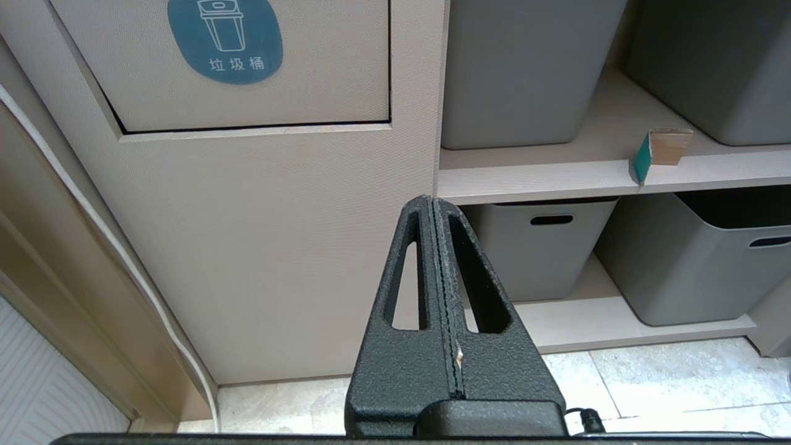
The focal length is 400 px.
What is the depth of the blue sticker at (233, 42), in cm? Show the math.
True size ≈ 9.8 cm
Opposite edges: (177, 42), (281, 42)
Size in the image = 281 - 177 = 104 px
Depth = focal length · true size / size in the image = 400 · 9.8 / 104 = 37.7 cm
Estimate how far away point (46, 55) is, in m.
0.373
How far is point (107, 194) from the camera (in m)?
0.482
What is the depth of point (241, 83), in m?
0.416
